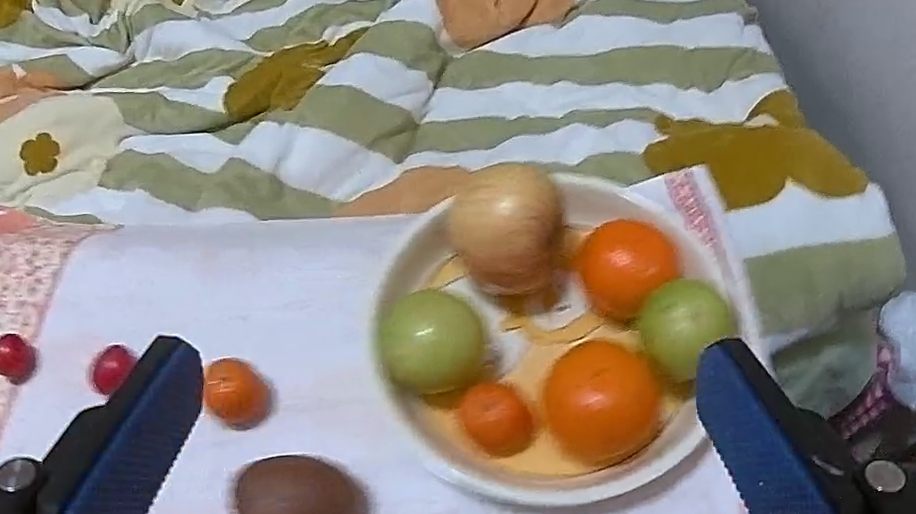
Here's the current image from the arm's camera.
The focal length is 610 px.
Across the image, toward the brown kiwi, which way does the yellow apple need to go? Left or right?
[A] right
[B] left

B

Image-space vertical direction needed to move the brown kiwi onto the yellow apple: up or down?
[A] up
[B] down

A

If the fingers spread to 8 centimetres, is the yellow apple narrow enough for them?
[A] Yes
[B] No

A

